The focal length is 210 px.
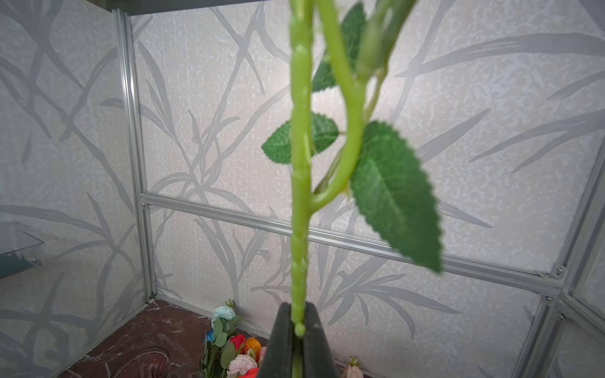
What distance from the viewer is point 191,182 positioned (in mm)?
735

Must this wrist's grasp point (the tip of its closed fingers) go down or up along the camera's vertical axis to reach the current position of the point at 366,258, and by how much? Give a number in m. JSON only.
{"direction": "down", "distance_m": 0.128}

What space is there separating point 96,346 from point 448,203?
1.074 metres

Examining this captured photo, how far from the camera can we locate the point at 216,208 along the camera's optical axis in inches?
27.89

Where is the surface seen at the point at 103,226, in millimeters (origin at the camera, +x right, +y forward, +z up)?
(-634, 705, -111)

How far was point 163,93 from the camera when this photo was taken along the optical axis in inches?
27.34

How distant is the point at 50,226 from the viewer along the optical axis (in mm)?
584

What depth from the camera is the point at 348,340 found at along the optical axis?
665 mm

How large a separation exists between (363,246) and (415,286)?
17.5 centimetres

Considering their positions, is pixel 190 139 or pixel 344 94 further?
pixel 190 139

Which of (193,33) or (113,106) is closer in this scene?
(193,33)

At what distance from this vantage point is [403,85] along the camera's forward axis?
0.488 m

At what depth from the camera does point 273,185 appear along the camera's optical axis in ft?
2.112

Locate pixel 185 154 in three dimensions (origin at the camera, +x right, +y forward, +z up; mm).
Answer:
(-366, 717, 115)

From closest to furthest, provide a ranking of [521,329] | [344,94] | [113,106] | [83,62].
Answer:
[344,94] → [521,329] → [83,62] → [113,106]

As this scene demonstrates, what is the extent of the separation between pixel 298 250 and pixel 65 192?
0.840 metres

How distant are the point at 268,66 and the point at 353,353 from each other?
2.740 ft

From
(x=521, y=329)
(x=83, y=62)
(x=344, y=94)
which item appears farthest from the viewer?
(x=83, y=62)

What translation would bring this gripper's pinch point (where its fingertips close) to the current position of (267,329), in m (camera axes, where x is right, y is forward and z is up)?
(-0.096, 0.660, -0.412)

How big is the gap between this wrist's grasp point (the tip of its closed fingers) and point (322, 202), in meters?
0.052

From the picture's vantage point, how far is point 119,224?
0.754 meters

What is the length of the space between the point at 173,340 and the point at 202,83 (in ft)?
2.516

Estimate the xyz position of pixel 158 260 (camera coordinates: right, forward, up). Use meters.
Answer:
(-0.550, 0.861, -0.266)

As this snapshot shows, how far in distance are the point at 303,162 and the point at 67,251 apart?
893 mm

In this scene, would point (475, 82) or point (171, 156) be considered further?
point (171, 156)

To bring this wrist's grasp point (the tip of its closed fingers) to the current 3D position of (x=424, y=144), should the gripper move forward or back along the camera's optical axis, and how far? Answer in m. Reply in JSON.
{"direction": "forward", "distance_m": 0.406}

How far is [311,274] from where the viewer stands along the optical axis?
2.178 feet
